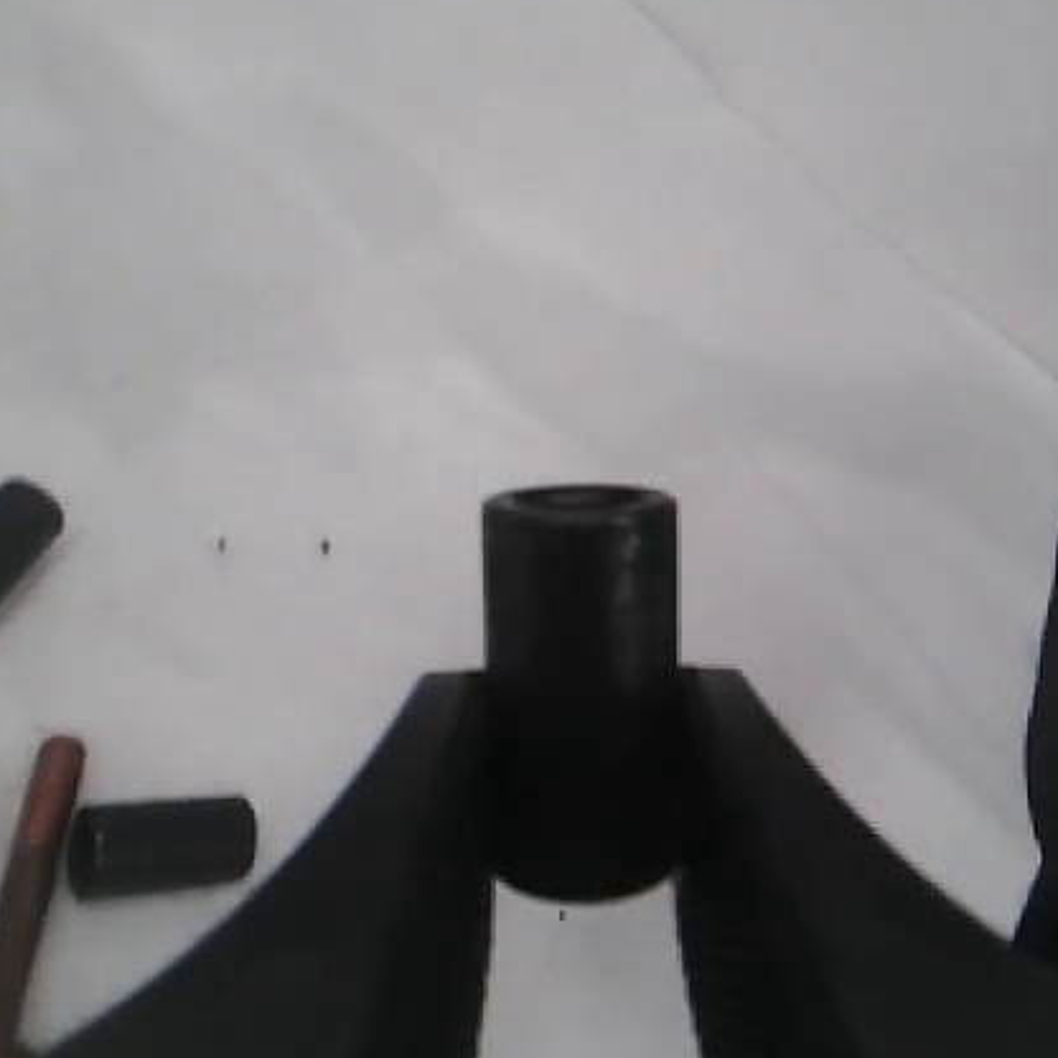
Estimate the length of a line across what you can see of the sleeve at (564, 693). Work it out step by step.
Real size ~ 1.7 cm
Edge pixels: (487, 697), (681, 689)
Size in the image = sqrt((681 - 487)**2 + (697 - 689)**2) = 194 px
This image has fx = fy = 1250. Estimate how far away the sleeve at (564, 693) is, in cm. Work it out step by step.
Distance from the camera = focal length * real size / size in the image = 1250 * 1.7 / 194 = 11.0 cm
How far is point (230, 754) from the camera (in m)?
0.282
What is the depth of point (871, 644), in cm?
45.0
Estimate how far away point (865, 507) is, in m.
0.512
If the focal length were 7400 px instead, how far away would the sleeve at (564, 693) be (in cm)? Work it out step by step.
Distance from the camera = focal length * real size / size in the image = 7400 * 1.7 / 194 = 64.8 cm
